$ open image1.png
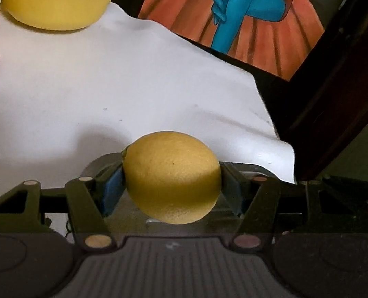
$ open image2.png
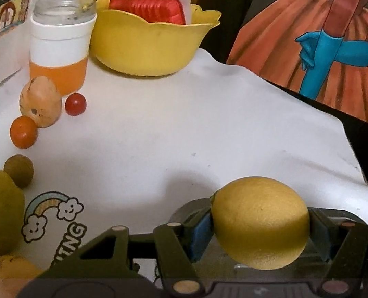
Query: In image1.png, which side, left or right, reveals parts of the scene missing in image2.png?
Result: right
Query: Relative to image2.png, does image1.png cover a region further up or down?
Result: down
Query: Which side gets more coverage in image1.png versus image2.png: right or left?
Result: right
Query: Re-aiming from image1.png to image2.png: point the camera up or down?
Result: up
